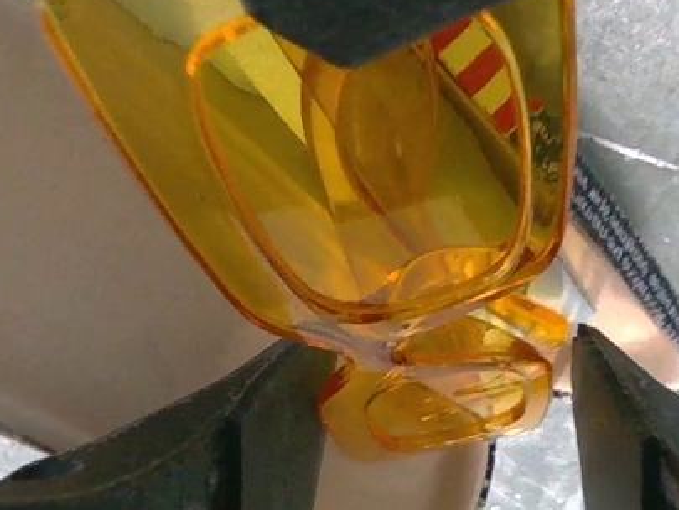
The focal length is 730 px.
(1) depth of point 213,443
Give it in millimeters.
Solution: 89 mm
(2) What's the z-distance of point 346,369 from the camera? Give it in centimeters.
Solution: 13.7 cm
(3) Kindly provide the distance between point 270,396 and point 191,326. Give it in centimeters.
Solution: 4.0 cm
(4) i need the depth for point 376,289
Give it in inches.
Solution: 4.5 in
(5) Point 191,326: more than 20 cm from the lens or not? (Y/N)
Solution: N
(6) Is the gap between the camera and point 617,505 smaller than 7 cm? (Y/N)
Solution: N
